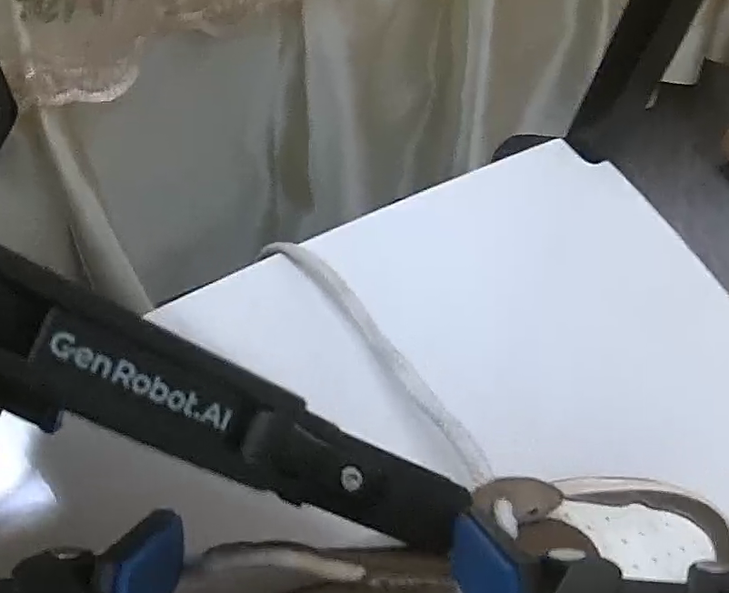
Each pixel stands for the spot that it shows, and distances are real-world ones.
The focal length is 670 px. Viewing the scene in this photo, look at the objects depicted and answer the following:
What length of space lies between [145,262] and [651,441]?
1.098 feet

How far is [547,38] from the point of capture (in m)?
0.588

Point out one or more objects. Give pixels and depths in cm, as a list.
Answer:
- white table (605,322): 30.9 cm

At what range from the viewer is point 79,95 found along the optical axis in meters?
0.316

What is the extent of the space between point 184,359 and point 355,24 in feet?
1.220

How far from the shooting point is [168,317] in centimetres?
29.0

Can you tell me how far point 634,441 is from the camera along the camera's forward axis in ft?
0.917

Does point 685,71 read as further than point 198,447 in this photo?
Yes

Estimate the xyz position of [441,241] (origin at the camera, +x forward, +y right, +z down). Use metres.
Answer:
(0.322, 0.037, -0.026)

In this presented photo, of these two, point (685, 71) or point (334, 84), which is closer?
point (334, 84)

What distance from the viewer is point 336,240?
317 mm

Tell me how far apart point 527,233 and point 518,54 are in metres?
0.311

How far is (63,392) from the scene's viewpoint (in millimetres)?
94

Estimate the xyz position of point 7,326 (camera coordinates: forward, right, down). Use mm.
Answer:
(90, -52, 4)

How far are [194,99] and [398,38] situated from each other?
0.527ft

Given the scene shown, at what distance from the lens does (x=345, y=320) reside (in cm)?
29.8

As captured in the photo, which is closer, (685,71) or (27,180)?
(27,180)

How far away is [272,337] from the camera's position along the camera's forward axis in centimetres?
29.0
